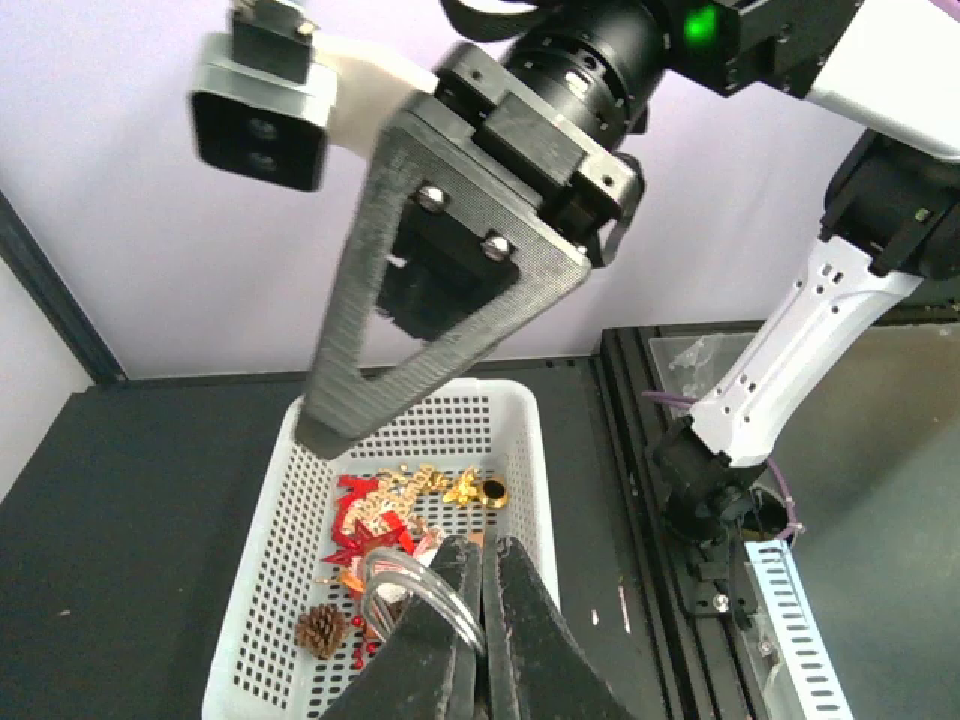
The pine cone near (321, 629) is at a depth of 53cm.
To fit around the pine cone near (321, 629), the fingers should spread 5cm.
